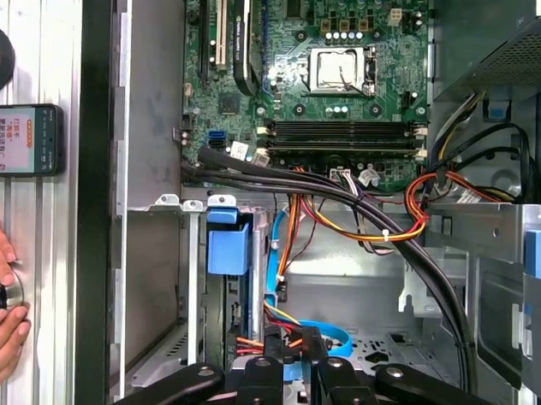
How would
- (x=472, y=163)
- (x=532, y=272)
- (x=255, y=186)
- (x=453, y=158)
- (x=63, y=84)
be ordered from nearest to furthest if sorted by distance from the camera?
(x=532, y=272)
(x=255, y=186)
(x=453, y=158)
(x=472, y=163)
(x=63, y=84)

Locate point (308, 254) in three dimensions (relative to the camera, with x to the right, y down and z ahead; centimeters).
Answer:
(4.0, 5.4, 35.4)

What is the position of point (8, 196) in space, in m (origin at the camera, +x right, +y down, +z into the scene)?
(-0.302, -0.006, 0.387)

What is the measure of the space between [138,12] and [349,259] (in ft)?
0.952

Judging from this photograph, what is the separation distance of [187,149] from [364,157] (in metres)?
0.176

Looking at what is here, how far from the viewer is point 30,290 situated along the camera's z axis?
0.384 metres

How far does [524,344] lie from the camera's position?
0.574 ft

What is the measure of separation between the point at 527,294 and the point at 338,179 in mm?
171

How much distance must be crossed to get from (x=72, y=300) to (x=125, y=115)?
0.278m

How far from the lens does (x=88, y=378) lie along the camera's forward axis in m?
0.192

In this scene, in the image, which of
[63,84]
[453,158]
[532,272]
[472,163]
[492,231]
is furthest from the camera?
[63,84]

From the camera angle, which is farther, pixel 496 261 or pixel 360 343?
pixel 360 343

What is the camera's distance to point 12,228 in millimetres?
386

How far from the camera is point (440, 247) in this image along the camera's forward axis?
0.292m

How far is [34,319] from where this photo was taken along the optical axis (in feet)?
1.256

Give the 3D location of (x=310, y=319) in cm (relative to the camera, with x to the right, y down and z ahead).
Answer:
(4.2, 12.4, 35.4)

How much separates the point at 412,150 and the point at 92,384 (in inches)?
11.61

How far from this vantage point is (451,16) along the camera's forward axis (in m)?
0.300

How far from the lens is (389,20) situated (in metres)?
0.330

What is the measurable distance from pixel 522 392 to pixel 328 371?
152mm

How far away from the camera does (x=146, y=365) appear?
0.773ft

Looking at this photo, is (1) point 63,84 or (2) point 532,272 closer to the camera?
(2) point 532,272

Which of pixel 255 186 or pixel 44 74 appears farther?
pixel 44 74
